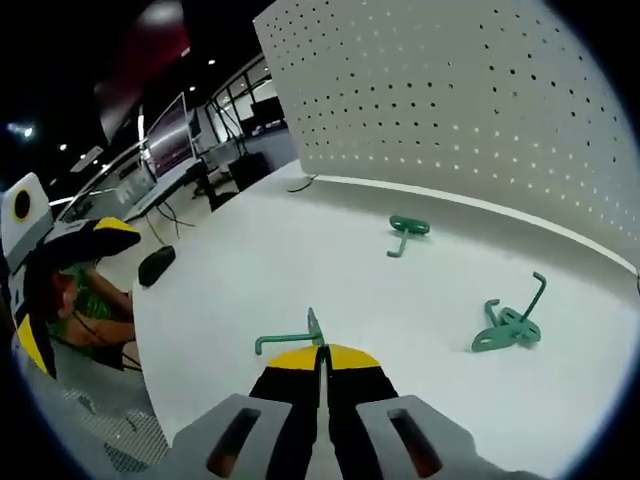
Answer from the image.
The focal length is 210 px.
* **distance from camera to the spot at (368, 230):** 24 cm.
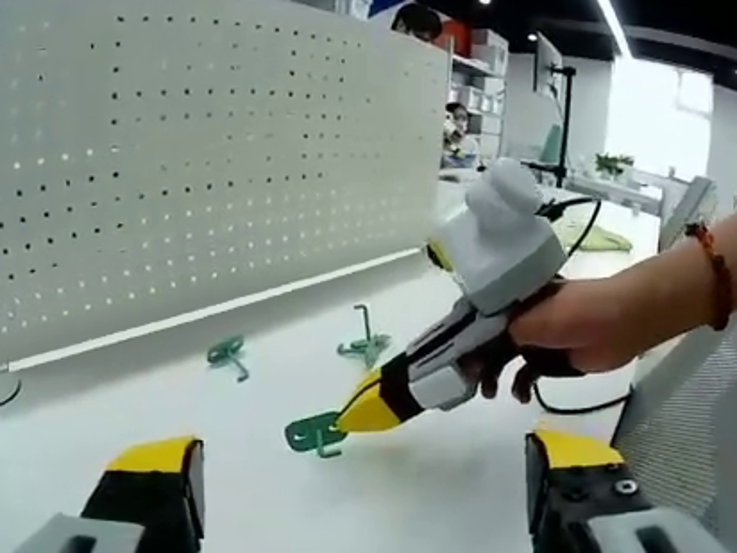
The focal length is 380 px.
* **distance from camera to the spot at (126, 74):** 26 cm.
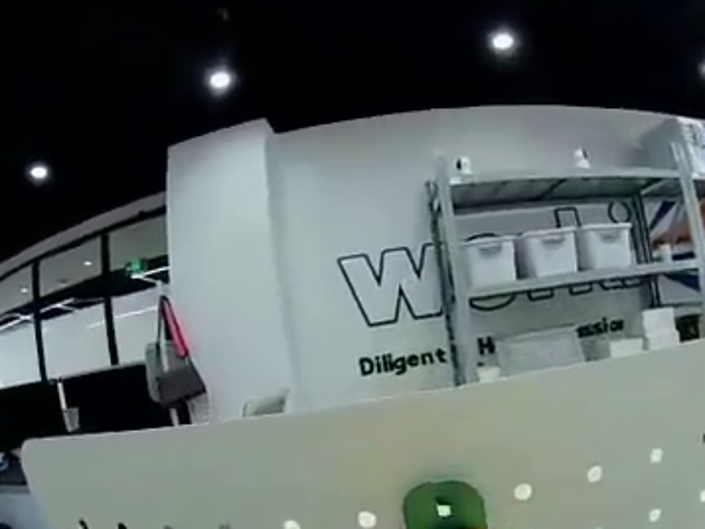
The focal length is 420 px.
* **distance from camera to the spot at (451, 362):** 243 cm.
